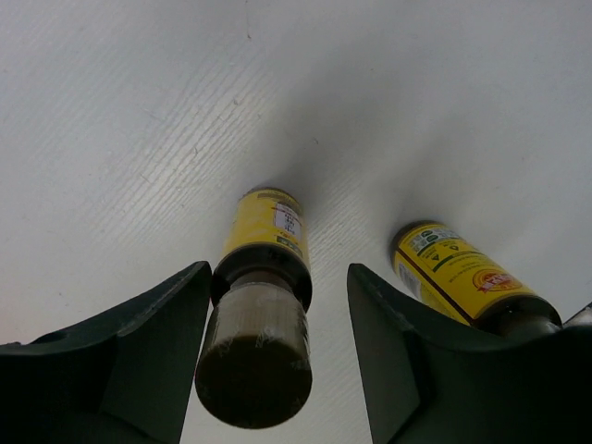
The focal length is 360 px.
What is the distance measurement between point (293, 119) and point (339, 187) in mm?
49

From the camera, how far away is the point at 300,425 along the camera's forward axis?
27.3 cm

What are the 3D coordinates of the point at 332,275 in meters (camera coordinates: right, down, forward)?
(0.026, 0.031, 0.238)

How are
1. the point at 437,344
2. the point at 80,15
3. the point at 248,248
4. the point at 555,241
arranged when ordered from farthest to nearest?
the point at 555,241, the point at 80,15, the point at 248,248, the point at 437,344

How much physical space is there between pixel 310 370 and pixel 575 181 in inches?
9.32

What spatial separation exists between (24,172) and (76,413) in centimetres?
20.0

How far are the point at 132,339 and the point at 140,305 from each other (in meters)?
0.017

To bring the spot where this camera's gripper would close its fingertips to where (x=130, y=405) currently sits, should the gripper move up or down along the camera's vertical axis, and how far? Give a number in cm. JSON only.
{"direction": "down", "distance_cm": 2.3}

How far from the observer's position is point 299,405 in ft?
0.286

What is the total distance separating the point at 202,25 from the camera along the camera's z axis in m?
0.193

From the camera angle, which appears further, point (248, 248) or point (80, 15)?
point (80, 15)

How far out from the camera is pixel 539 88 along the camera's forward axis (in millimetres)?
211

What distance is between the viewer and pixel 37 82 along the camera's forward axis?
0.645 feet

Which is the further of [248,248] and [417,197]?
[417,197]

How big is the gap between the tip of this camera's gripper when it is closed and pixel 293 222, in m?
0.028

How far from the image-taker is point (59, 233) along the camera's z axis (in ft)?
0.725

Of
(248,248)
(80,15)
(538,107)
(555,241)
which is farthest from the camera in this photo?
(555,241)

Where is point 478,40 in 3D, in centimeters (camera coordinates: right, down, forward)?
(10.5, -10.6, 20.2)

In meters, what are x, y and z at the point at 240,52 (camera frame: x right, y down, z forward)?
(-0.029, -0.097, 0.198)

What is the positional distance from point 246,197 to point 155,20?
0.106 metres

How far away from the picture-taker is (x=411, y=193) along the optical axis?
0.740 feet

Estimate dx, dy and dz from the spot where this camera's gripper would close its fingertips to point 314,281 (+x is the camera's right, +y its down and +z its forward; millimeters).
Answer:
(20, 19, 90)

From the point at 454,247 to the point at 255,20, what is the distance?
6.32 inches

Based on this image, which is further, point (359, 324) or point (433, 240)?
point (433, 240)

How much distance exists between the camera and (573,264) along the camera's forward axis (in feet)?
0.807

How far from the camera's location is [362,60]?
0.202 m

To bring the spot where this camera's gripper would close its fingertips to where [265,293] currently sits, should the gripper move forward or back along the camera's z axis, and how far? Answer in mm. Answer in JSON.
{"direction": "back", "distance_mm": 51}
